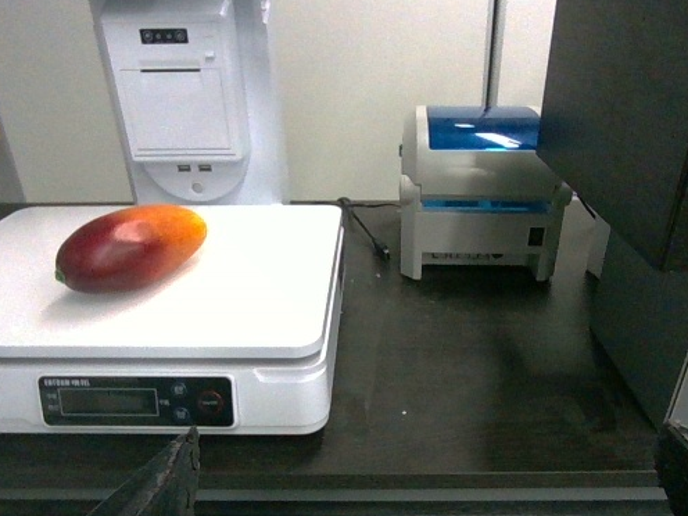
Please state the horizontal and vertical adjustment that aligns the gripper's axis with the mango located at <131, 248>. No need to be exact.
Left by 19 cm, then down by 9 cm.
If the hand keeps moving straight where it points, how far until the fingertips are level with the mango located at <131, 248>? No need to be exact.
30 cm.
